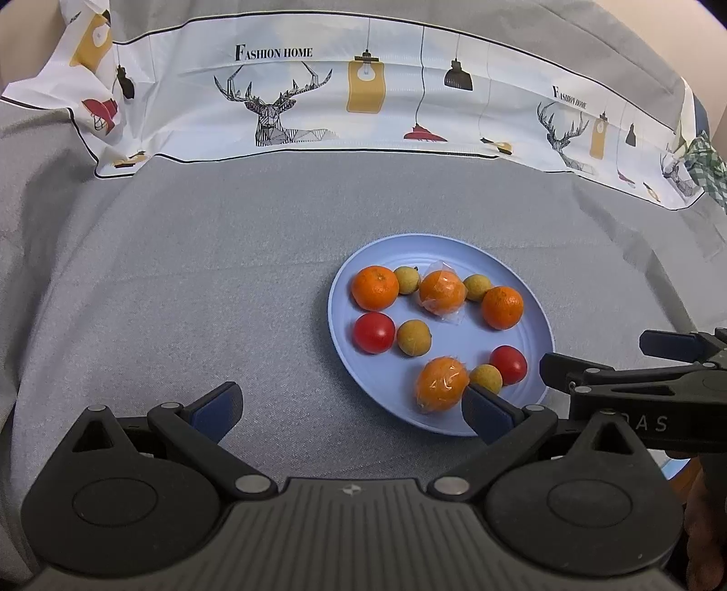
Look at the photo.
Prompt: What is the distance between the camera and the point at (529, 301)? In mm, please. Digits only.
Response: 292

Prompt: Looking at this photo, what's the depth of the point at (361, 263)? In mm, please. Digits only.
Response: 296

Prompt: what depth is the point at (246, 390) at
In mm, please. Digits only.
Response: 227

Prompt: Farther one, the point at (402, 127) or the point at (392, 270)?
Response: point at (402, 127)

